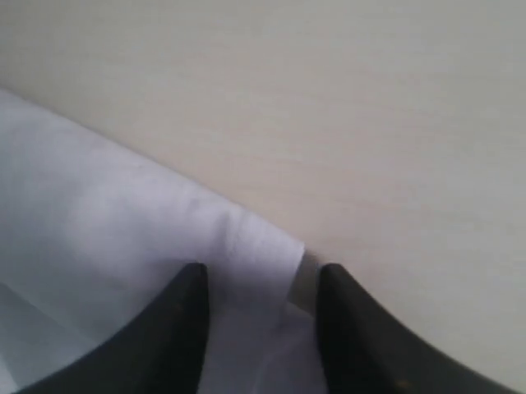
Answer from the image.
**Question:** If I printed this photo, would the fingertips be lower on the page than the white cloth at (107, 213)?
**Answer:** Yes.

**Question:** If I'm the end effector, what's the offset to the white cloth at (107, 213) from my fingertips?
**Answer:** 0.049 m left, 0.016 m up and 0.018 m forward.

